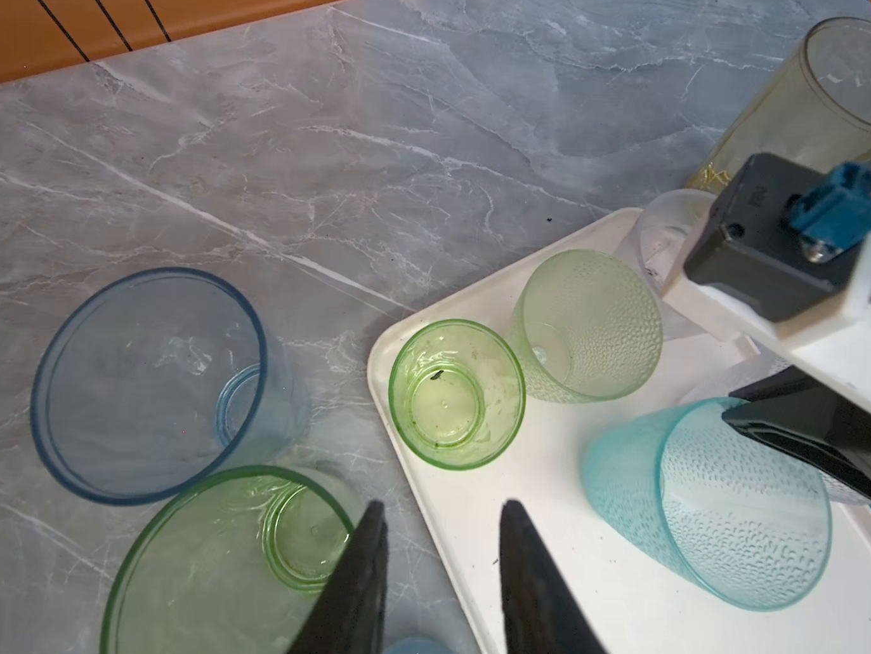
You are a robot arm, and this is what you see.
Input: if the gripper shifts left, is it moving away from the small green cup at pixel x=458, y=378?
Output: yes
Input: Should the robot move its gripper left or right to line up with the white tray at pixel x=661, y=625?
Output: right
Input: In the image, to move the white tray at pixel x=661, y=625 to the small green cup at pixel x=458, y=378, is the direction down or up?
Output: up
